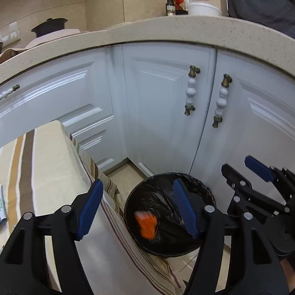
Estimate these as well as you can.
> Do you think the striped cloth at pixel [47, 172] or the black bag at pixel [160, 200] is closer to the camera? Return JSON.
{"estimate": "striped cloth"}
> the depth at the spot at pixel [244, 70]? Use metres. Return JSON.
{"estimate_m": 0.182}
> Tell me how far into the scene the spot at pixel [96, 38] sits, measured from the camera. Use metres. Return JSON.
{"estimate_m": 0.353}
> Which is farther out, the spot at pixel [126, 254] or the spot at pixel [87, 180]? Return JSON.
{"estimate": "spot at pixel [87, 180]"}
